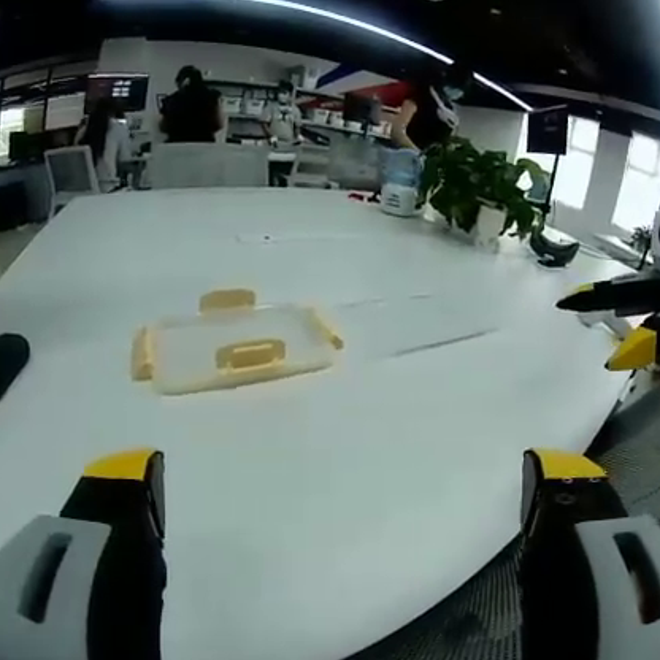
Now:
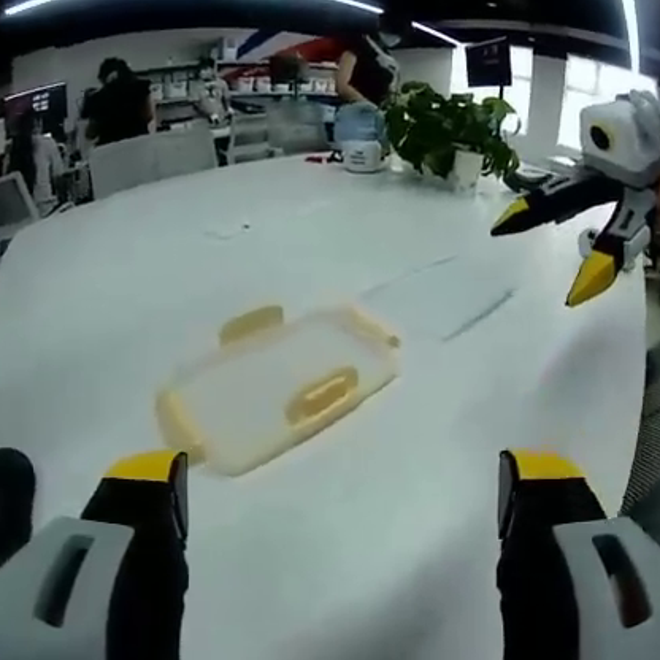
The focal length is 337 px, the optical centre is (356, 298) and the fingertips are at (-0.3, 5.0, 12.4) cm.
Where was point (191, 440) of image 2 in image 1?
[146, 359]
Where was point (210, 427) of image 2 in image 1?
[164, 360]
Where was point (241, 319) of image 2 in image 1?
[217, 293]
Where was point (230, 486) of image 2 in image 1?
[163, 401]
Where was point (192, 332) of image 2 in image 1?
[183, 299]
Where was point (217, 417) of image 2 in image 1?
[174, 355]
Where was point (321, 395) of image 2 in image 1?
[246, 353]
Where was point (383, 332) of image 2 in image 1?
[329, 332]
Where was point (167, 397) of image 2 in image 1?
[144, 335]
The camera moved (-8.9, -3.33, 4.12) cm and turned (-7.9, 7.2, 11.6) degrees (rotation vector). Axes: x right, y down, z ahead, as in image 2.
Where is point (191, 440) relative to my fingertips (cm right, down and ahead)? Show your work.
Same point in image 1: (146, 359)
Lens distortion: too large to triangulate
Depth by eye ~ 18.9 cm
Right of the camera ~ -11.0 cm
Down from the camera ~ 9.4 cm
Offset = (right, down, depth) - fingertips = (-11.0, 9.4, 18.9) - (-0.3, 5.0, 12.4) = (-10.7, 4.4, 6.5) cm
If I closed now, would that point be between the fingertips? no
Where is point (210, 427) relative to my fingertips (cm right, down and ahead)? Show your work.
Same point in image 1: (164, 360)
Lens distortion: too large to triangulate
Depth by eye ~ 20.9 cm
Right of the camera ~ -10.3 cm
Down from the camera ~ 9.1 cm
Offset = (right, down, depth) - fingertips = (-10.3, 9.1, 20.9) - (-0.3, 5.0, 12.4) = (-10.0, 4.1, 8.5) cm
If I closed now, would that point be between the fingertips? no
